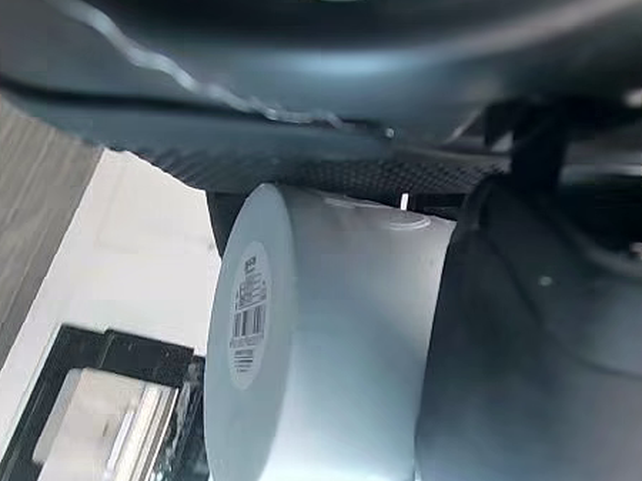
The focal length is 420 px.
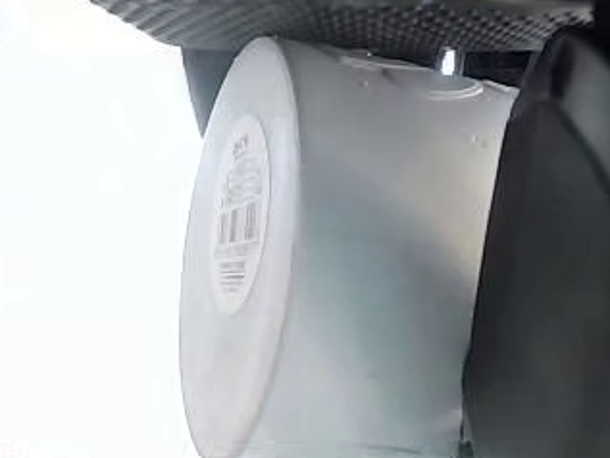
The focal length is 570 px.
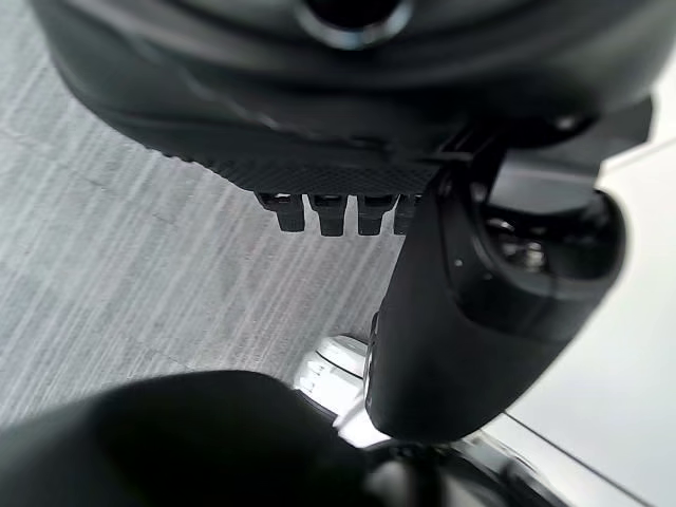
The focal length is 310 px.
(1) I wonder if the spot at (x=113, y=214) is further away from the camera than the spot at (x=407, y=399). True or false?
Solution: True.
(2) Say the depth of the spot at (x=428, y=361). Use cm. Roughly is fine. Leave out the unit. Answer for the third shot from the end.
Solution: 6
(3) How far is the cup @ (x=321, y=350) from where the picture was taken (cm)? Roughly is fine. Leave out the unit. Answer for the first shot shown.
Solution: 7
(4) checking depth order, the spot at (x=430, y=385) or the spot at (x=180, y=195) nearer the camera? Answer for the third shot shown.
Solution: spot at (x=430, y=385)
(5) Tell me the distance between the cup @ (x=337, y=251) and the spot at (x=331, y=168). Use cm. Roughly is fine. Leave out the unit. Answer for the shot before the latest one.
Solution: 1
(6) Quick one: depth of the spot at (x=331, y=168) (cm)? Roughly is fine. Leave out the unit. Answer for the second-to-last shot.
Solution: 7
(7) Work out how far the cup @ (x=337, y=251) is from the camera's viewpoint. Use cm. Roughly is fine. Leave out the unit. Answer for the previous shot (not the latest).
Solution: 7
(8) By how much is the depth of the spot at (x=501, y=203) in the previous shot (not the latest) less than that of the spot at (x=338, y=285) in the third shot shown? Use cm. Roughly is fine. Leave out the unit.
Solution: 57
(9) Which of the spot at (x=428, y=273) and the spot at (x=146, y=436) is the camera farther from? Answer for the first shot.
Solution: spot at (x=146, y=436)
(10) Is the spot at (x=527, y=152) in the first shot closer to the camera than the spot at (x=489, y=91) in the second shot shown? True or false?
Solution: True.
